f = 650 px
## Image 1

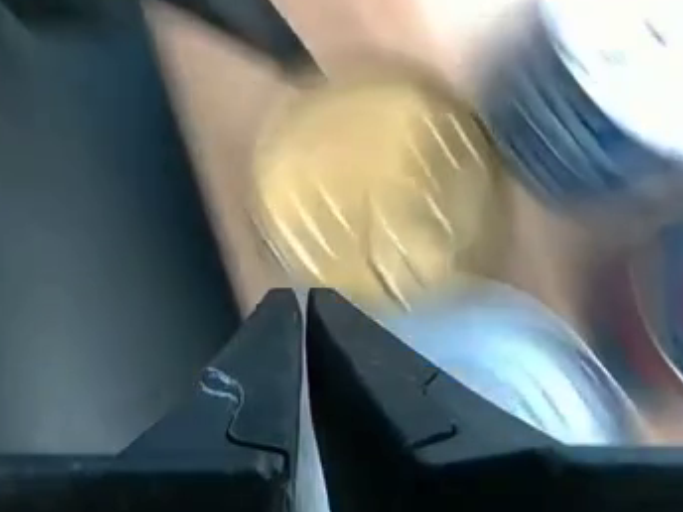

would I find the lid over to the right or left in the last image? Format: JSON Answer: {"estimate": "right"}
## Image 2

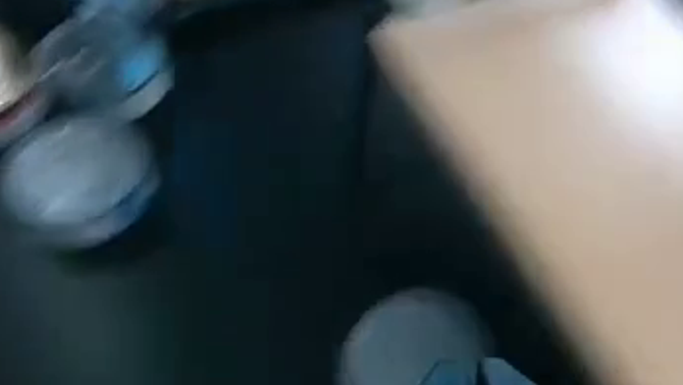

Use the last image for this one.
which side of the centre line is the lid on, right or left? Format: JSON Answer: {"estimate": "left"}
